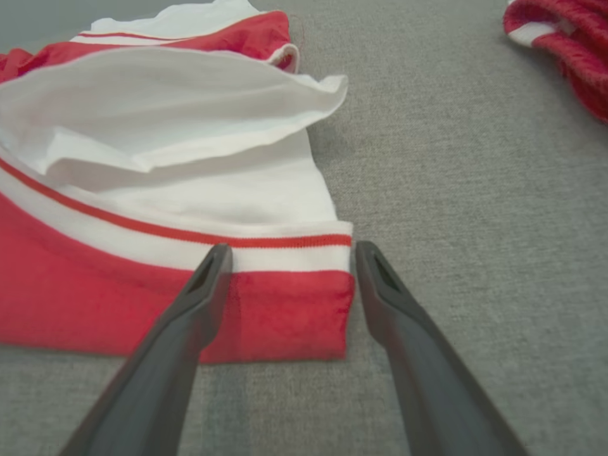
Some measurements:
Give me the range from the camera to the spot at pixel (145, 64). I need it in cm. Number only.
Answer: 11.8
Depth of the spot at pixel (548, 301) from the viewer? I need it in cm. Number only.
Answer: 10.5
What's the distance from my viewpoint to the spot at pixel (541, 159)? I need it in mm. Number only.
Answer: 135
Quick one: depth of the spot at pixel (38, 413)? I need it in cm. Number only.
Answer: 9.7
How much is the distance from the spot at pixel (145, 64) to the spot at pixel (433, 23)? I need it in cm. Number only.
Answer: 18.7
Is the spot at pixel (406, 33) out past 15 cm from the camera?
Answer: Yes.
